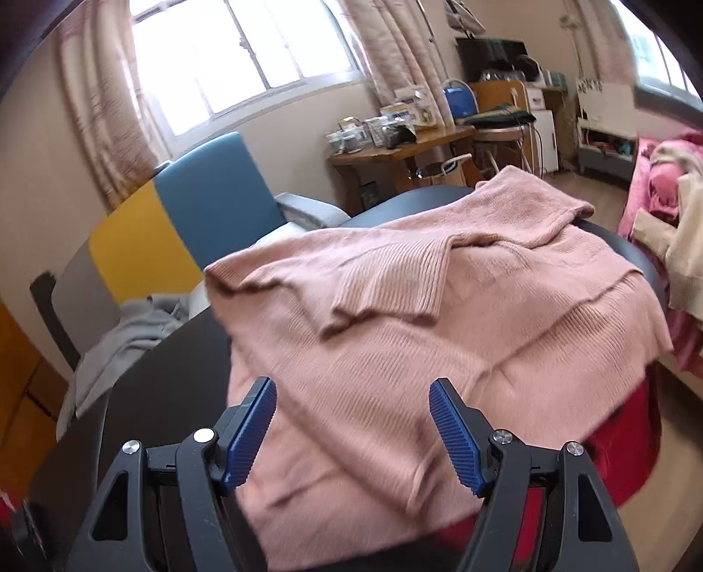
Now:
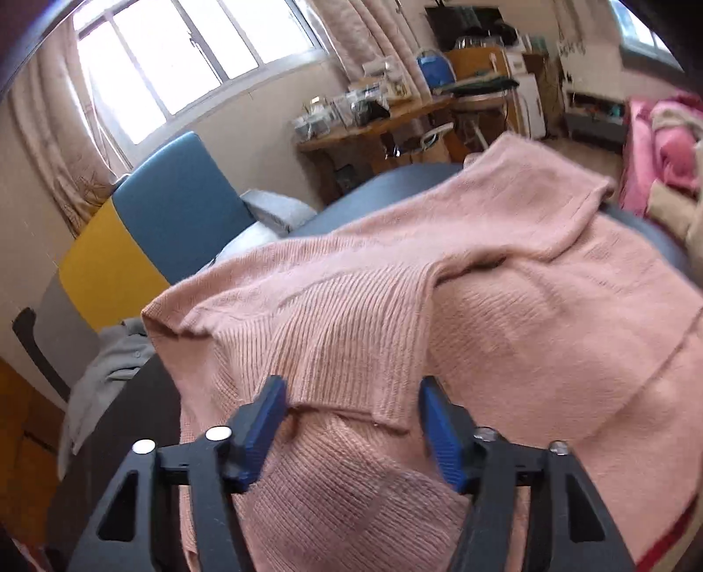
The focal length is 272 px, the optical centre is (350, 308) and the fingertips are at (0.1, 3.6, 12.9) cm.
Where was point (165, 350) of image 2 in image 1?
[219, 305]
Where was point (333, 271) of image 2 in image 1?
[383, 244]
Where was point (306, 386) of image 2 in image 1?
[371, 298]
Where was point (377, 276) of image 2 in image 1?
[416, 243]
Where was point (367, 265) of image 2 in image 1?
[408, 240]
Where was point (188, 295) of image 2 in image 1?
[251, 260]
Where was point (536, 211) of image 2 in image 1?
[524, 222]
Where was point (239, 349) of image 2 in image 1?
[311, 288]
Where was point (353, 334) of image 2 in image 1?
[402, 270]
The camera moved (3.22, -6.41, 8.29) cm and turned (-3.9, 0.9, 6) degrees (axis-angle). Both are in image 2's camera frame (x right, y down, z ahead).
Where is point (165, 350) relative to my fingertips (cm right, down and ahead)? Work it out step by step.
Same point in image 1: (219, 305)
Lens distortion: too large to triangulate
Depth by eye ≈ 25.5 cm
Right of the camera ≈ -21.1 cm
Down from the camera ≈ 4.8 cm
From the fingertips = (right, down, depth) - fingertips = (-21.1, 4.8, 25.5) - (0.1, 3.6, 12.9) = (-21.2, 1.2, 12.6) cm
Between the fingers? no
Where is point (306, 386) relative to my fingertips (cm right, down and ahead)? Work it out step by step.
Same point in image 1: (371, 298)
Lens distortion: small
With the camera's turn undone = (371, 298) rotated by (3.9, -0.9, -6) degrees = (365, 278)
Parallax in y = 278 - 386 = -108 px
Pixels from centre = 278 - 308 = -30 px
Depth = (focal length · move down - pixels from centre · move ahead) / parallax = (272 · (-6.41) - (-30) · 8.29) / (-108) = (-1743.52 - (-248.7)) / (-108) = -1494.82 / (-108) = 13.8 cm
Right of the camera ≈ -2.4 cm
Down from the camera ≈ 4.1 cm
From the fingertips = (right, down, depth) - fingertips = (-2.4, 4.1, 13.8) - (0.1, 3.6, 12.9) = (-2.5, 0.5, 0.9) cm
Between the fingers? maybe
